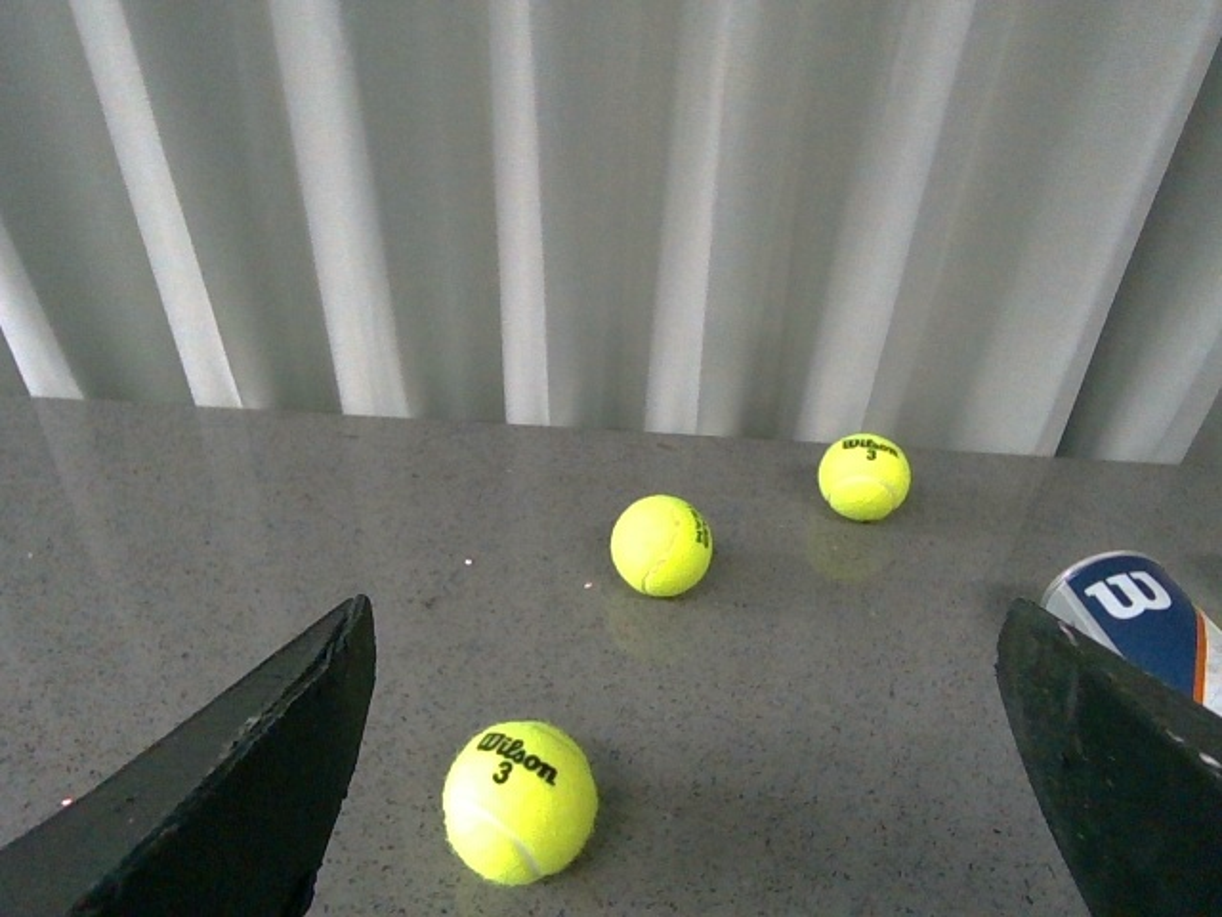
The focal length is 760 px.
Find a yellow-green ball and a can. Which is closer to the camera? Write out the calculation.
Yellow-green ball: pixel (863, 469), depth ≈ 57.4 cm
Can: pixel (1117, 597), depth ≈ 37.0 cm
Compare the depths: 37.0 < 57.4
Answer: can
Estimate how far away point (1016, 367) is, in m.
0.67
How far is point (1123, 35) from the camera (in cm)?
53.3
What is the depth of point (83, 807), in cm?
6.4
